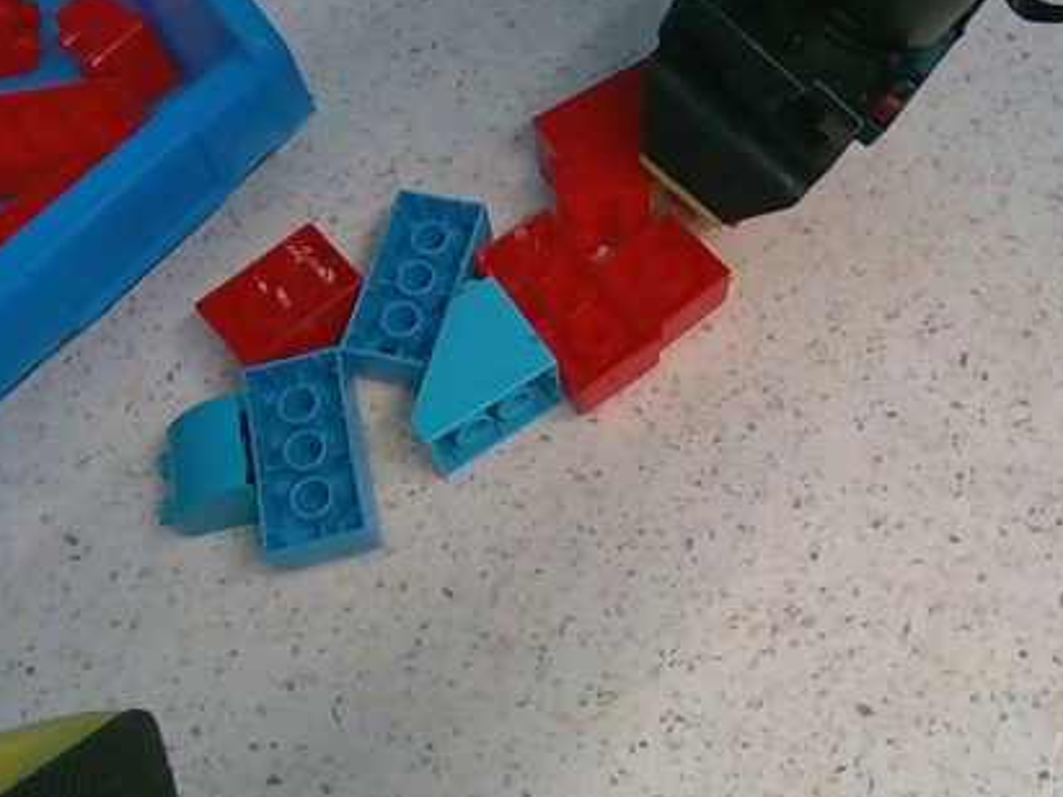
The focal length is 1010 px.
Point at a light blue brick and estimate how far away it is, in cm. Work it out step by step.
Position in the image: (492, 373)
Endpoints: (411, 411), (534, 329)
Size in pixels = √((534 - 411)² + (411 - 329)²) = 148 px
Actual size ≈ 4.5 cm
Depth = focal length × actual size / size in pixels = 1010 × 4.5 / 148 = 30.7 cm
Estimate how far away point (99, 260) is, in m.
0.320
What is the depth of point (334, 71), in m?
0.400
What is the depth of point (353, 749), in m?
0.297
